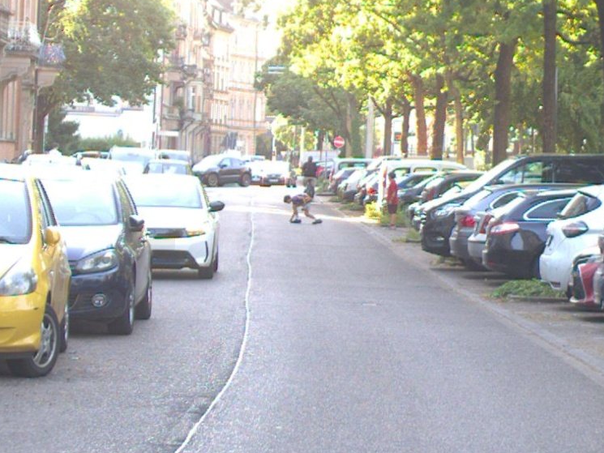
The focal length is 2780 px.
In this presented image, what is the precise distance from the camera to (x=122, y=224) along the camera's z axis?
24.6m

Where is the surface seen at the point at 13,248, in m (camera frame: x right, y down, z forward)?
(-2.09, 0.16, 20.13)

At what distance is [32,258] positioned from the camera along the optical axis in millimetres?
20088

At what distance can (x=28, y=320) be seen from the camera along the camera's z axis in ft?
64.3

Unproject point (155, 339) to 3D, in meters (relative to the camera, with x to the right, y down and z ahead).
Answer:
(-1.31, 1.00, 24.74)

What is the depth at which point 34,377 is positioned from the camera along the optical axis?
2039cm

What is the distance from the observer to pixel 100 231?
82.7 ft

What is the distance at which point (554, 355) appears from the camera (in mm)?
25290

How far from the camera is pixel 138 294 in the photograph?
24.5 meters

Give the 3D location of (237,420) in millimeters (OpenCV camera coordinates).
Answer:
(-408, 1205, 17438)

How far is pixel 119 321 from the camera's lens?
2465 cm

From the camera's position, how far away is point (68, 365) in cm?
2010
